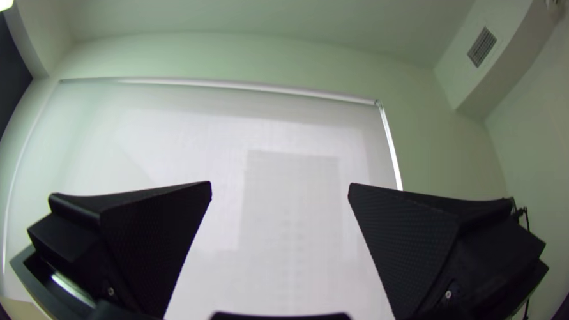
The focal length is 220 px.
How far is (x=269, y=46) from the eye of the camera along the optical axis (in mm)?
1032

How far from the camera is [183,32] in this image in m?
1.03

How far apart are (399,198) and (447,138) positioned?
3.922ft

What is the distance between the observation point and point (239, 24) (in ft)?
3.31

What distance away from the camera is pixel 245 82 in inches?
34.98

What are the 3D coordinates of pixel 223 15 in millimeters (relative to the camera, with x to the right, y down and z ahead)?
(-326, -761, 953)

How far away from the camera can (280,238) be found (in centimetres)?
63.7

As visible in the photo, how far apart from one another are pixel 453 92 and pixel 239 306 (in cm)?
155.1

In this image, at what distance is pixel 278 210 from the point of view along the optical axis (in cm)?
67.7

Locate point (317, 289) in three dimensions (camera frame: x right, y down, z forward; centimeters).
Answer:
(9.7, 39.1, 57.2)

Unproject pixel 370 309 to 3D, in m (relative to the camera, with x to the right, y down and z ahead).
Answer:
(0.272, 0.490, 0.544)

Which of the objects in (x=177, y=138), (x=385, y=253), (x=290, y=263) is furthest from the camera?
(x=177, y=138)

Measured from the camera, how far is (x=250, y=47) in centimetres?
101.3

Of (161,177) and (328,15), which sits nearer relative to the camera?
(161,177)

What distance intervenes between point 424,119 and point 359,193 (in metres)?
1.13

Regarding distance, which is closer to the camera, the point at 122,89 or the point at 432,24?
the point at 122,89

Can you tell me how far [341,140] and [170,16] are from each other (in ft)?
3.71

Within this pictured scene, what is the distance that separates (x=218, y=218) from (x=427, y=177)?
831 mm

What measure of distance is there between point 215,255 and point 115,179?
1.499 feet

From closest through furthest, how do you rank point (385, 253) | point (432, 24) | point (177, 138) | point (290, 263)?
1. point (385, 253)
2. point (290, 263)
3. point (177, 138)
4. point (432, 24)

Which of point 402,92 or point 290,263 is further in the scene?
point 402,92

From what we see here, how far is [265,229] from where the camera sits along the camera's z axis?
644mm

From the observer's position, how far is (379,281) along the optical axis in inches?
23.30
